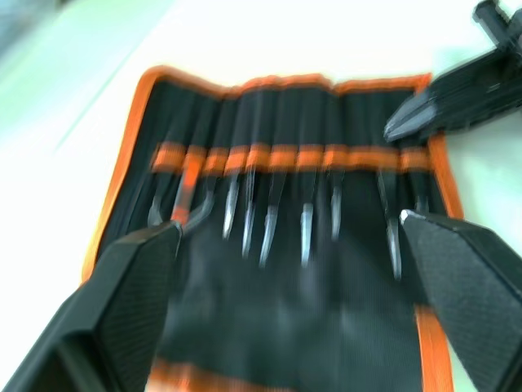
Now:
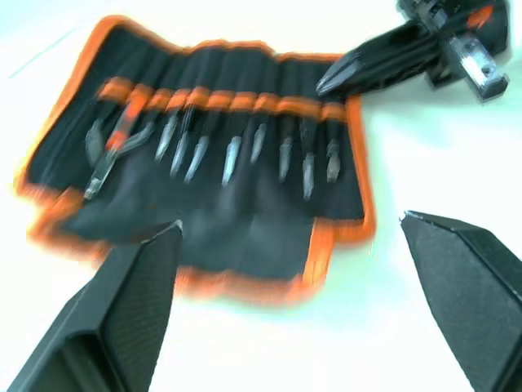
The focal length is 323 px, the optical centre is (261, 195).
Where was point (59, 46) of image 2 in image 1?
[103, 108]
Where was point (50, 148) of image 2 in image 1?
[115, 238]
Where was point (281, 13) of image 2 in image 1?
[335, 35]
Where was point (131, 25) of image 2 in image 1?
[174, 75]
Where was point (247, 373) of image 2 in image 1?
out of view
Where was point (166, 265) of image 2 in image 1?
on the gripper
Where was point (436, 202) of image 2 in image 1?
out of view
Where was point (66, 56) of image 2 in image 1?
[112, 121]
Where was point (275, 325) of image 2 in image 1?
out of view
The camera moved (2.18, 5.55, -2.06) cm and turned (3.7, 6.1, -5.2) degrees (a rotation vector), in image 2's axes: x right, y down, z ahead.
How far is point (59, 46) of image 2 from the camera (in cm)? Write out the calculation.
Same point in image 1: (103, 108)
Lens distortion: small
Without the rotation = (103, 108) rotated by (-3.7, -6.1, 5.2) degrees = (69, 110)
Disparity in y = 110 - 46 = 64 px
Pixels from centre = 110 - 195 = -85 px
Depth = (focal length * move down - pixels from centre * move ahead) / disparity = (323 * 5.55 - (-85) * (-2.06)) / 64 = (1792.65 - 175.1) / 64 = 1617.55 / 64 = 25.3 cm
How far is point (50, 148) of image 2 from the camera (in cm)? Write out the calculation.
Same point in image 1: (115, 238)
Lens distortion: small
Without the rotation = (115, 238) rotated by (-3.7, -6.1, 5.2) degrees = (65, 247)
Disparity in y = 247 - 148 = 99 px
Pixels from centre = 247 - 195 = 52 px
Depth = (focal length * move down - pixels from centre * move ahead) / disparity = (323 * 5.55 - 52 * (-2.06)) / 99 = (1792.65 - (-107.12)) / 99 = 1899.77 / 99 = 19.2 cm
